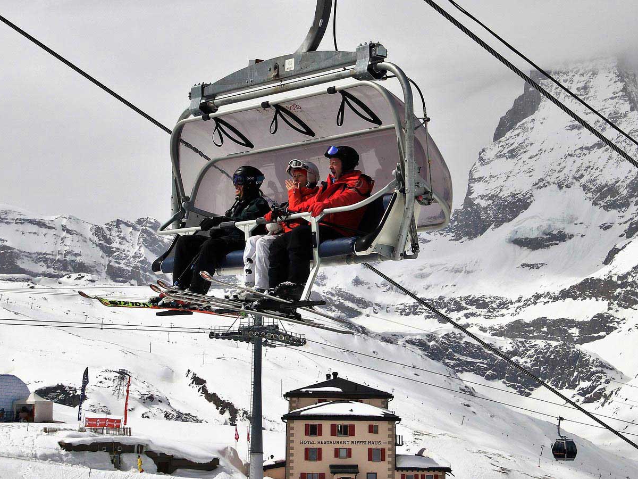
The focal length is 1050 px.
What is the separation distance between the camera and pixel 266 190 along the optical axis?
45.6ft

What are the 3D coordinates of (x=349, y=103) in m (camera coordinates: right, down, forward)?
(0.32, -1.43, 11.09)

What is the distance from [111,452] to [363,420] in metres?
16.0

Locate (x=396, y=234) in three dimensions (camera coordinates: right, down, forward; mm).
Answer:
(821, -54, 11067)

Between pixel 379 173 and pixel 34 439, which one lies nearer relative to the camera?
pixel 379 173

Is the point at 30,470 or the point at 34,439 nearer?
the point at 30,470

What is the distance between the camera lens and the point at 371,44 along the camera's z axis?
33.4 ft

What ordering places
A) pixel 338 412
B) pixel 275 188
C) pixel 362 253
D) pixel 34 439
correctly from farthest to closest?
pixel 338 412
pixel 34 439
pixel 275 188
pixel 362 253

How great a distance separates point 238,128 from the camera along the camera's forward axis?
12853 mm

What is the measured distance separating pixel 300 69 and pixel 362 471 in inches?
2030

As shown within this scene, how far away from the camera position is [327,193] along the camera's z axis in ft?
38.1

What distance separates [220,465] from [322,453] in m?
6.19

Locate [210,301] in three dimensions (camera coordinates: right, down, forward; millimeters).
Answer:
(-1152, 656, 11160)

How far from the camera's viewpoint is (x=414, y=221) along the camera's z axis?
1140 cm

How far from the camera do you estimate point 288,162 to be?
13.6 meters

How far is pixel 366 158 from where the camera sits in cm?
1277

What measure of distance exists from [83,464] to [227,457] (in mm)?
15576

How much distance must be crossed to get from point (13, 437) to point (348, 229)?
128 feet

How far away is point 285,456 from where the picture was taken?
61351 mm

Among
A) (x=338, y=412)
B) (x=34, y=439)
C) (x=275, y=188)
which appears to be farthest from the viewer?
(x=338, y=412)

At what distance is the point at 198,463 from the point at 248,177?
45506 millimetres

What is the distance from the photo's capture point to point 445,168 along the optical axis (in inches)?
466

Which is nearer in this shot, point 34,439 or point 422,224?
point 422,224
